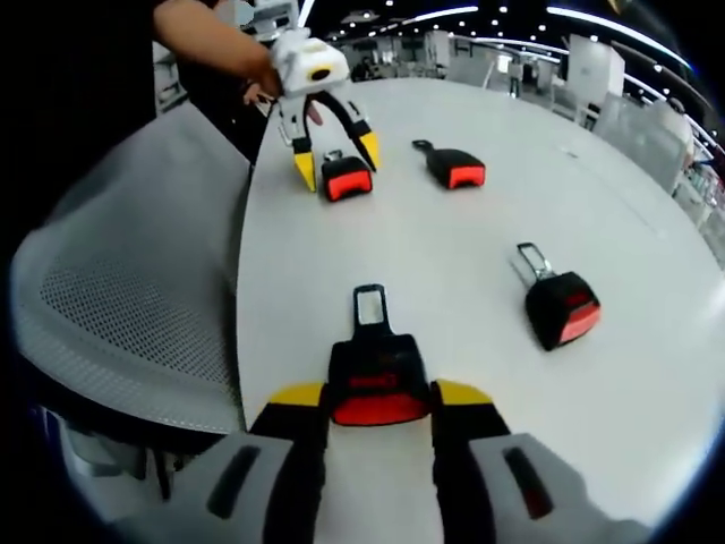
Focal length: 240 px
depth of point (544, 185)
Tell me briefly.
I'd estimate 0.247m.
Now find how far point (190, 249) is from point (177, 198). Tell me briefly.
The distance is about 0.068m.
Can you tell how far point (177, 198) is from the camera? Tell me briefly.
Point (177, 198) sits about 0.186m away.
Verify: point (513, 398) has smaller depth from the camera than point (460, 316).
yes
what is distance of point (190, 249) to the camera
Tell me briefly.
0.184m from the camera.
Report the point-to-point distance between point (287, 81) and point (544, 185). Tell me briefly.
Looks like 0.345m.
